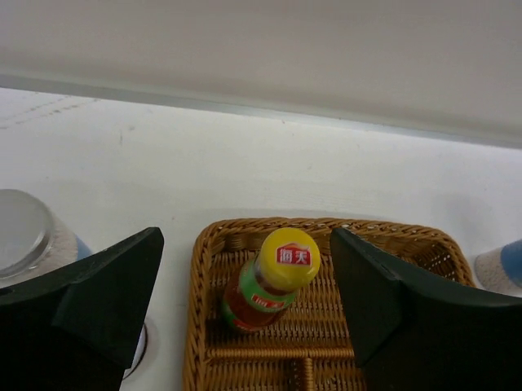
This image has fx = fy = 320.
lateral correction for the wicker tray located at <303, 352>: right
